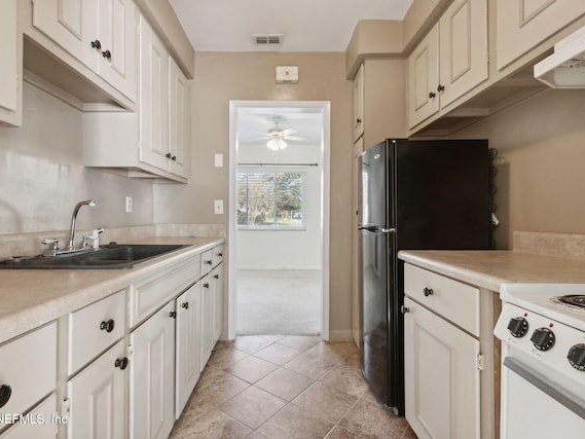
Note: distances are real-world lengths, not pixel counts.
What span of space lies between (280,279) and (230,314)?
258 cm

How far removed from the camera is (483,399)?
0.96 meters

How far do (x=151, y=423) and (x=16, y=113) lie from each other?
1.17 meters

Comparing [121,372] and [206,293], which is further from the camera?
[206,293]

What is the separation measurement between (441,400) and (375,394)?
0.69 meters

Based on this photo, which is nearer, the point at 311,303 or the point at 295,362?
the point at 295,362

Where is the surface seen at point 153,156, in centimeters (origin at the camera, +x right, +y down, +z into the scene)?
(-86, -39, 180)

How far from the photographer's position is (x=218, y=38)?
241 cm

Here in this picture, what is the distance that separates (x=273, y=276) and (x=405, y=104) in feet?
12.5

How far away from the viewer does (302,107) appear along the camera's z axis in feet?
8.62

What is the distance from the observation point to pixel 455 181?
160 centimetres

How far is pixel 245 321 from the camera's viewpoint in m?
3.05

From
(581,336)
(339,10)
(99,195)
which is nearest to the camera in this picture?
(581,336)

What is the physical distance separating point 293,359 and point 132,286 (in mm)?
1626

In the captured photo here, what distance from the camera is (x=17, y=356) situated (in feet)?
1.77

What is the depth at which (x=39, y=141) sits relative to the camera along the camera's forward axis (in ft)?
4.20

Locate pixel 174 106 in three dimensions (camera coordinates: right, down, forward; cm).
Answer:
(-88, -84, 218)

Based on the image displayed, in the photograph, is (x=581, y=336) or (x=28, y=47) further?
(x=28, y=47)

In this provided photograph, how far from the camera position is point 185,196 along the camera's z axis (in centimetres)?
257

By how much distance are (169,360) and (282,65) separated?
7.96 ft

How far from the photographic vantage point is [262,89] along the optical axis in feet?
8.55

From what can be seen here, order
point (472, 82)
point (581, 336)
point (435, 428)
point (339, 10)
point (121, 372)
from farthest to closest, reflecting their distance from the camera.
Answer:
point (339, 10), point (472, 82), point (435, 428), point (121, 372), point (581, 336)

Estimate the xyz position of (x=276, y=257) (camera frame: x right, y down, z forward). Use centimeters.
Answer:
(-34, 78, 603)
